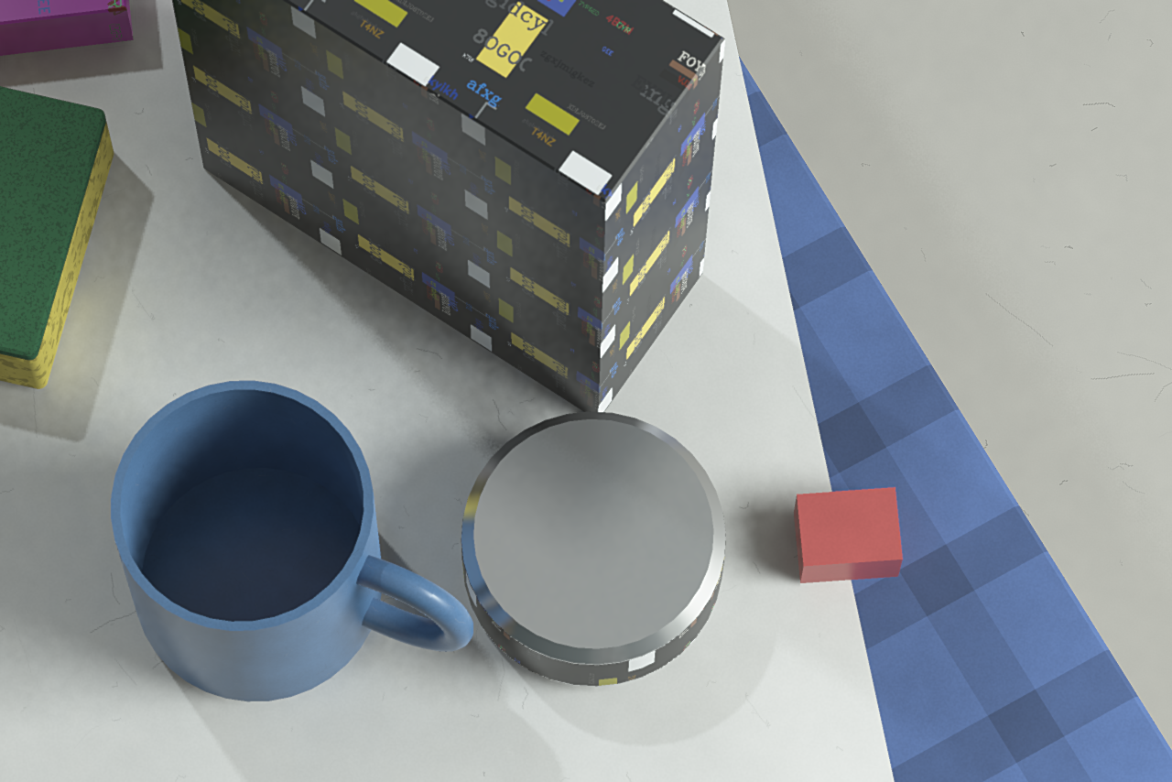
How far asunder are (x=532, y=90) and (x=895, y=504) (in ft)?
0.742

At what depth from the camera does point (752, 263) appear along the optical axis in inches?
60.37

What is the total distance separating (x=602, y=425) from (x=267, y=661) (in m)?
0.135

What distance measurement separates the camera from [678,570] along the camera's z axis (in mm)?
1462

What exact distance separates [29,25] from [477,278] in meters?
0.189

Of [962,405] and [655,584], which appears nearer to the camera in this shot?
[655,584]

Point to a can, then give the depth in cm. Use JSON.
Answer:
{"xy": [592, 548], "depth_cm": 146.4}

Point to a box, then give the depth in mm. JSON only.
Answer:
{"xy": [479, 158], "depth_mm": 1361}

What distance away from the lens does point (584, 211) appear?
4.410ft

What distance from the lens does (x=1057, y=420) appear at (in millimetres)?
2385

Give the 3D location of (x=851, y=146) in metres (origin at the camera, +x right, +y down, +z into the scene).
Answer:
(0.142, -0.130, 2.434)

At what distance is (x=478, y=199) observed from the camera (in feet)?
4.571

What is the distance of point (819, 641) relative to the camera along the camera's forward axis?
1.491m

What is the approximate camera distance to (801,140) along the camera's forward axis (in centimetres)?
243.5

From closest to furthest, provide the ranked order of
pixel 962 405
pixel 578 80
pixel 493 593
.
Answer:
pixel 578 80 → pixel 493 593 → pixel 962 405

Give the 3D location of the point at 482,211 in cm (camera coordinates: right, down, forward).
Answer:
(-3.2, -5.5, 140.0)

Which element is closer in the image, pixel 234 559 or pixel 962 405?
pixel 234 559

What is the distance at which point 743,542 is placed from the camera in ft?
4.926

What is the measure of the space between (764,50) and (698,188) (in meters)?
1.022
